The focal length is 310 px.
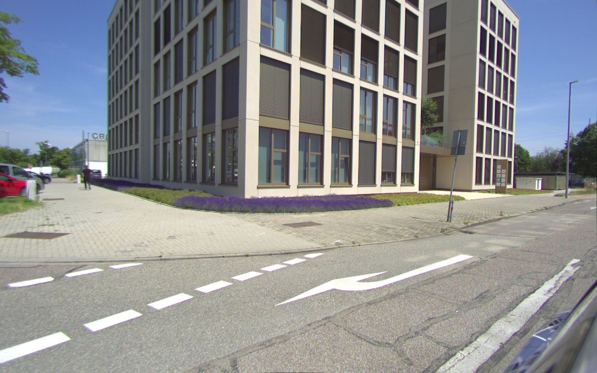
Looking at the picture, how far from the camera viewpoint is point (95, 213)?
1111 cm

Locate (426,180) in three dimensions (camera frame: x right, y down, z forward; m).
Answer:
(15.03, -0.29, 35.17)

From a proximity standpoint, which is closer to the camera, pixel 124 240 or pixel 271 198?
pixel 124 240

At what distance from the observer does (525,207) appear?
18.2 metres

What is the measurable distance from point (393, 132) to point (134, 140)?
26.7 meters

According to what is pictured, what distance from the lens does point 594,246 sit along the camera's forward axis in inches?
291

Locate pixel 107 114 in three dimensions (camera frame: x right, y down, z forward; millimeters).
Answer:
(-27661, -9784, 45663)

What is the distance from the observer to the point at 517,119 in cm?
4252

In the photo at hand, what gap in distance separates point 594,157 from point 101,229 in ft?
321

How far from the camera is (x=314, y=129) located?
18.3 meters

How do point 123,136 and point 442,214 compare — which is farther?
point 123,136

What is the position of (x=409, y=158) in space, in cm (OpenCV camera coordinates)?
(940, -193, 2533)

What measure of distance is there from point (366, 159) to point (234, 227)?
1462 cm

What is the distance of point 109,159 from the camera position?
144ft

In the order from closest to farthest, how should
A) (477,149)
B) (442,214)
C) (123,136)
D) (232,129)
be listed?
1. (442,214)
2. (232,129)
3. (477,149)
4. (123,136)

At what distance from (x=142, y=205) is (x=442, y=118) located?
34.4 meters

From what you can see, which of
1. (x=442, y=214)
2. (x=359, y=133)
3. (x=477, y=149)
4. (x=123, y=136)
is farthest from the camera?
(x=123, y=136)

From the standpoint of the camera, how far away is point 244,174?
1540cm

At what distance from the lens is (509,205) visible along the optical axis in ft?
61.6

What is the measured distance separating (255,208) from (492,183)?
35.8 m

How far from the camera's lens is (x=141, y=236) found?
7.85 m

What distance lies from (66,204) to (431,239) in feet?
48.0
